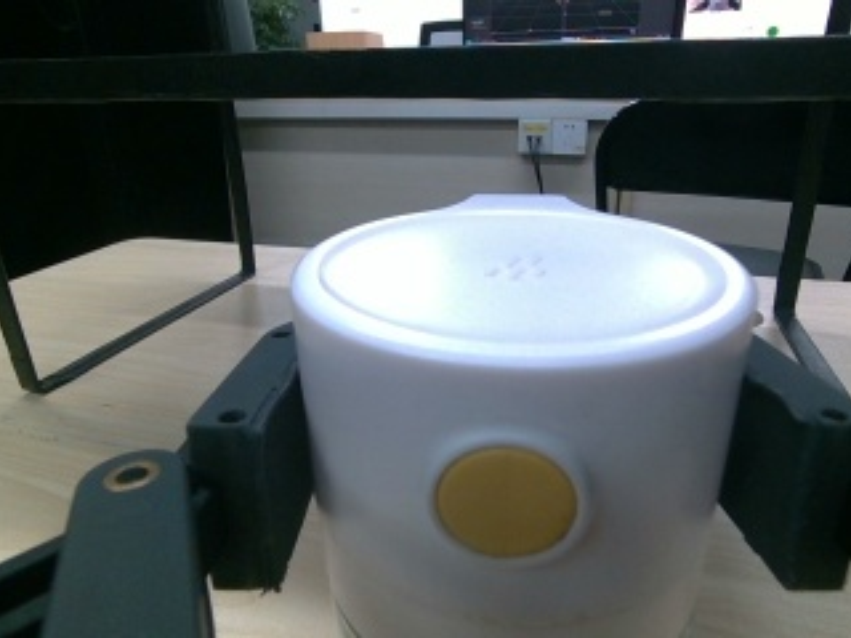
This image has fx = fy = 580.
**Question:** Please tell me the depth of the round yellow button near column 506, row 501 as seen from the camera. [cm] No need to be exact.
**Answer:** About 7 centimetres.

